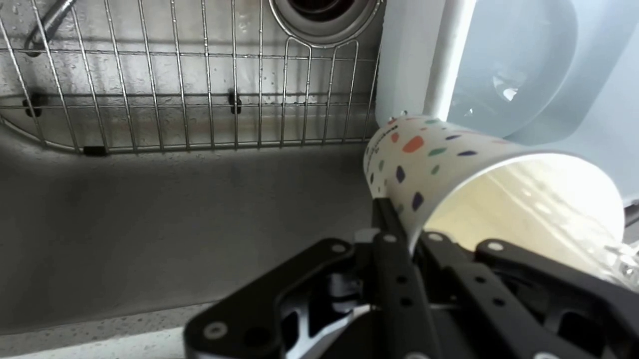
### Quick check: how far is the point at (451, 319) from the point at (486, 301) in mm?
10 mm.

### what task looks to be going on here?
The gripper seems to be handling a cup at the sink, maybe emptying or rinsing it.

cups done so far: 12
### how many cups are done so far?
12 cups

### The cup at (424, 154) to the point at (284, 300), how far in mm?
92 mm.

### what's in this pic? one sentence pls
A black robotic gripper holds a speckled white cup over a stainless sink with a wire rack in it.

### Am I right that the point at (123, 303) is closer to the camera than the cup at (424, 154), or not? Write 1 for yes and 0 for no.
0

### Of the point at (284, 300) and the point at (181, 326), which is a longer way from the camera?
The point at (181, 326).

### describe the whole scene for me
A black gripper is holding a white paper-style cup with colorful speckles, tilted on its side over a metal sink. A wire rack sits in the sink with a round drain showing near the top. Off to the right there's a pale, translucent plastic container or tray.

